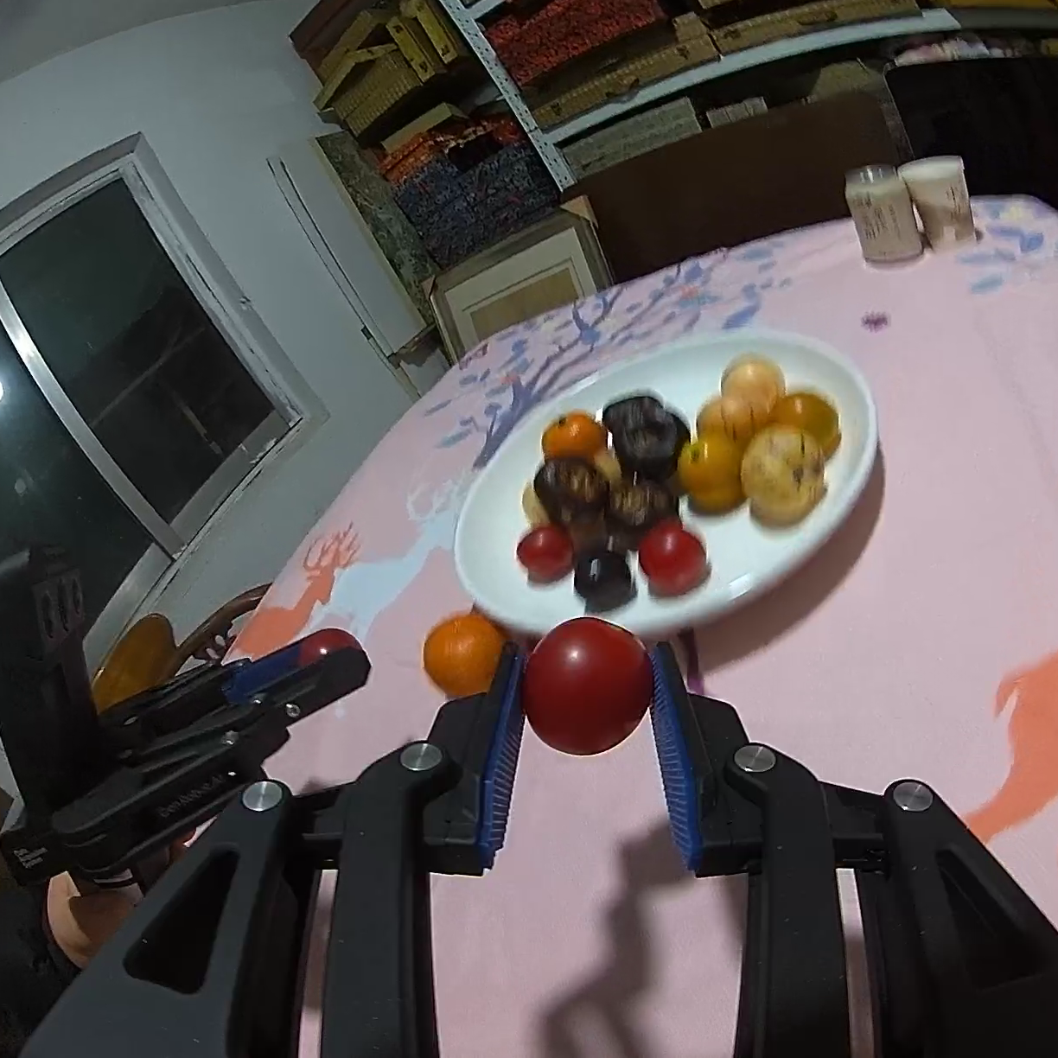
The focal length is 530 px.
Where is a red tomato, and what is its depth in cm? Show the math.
Location: (585, 689)
Edges: (527, 661), (644, 713)
Span in the image = √((644 - 527)² + (713 - 661)²) = 128 px
True span ≈ 2.8 cm
Distance = focal length · true span / span in the image = 530 · 2.8 / 128 = 11.6 cm
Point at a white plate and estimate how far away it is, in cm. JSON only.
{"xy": [686, 369], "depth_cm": 37.9}
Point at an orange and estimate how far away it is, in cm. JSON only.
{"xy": [465, 642], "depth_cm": 25.0}
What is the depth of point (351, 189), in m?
1.402
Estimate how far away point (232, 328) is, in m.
1.221
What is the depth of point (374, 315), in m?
1.538
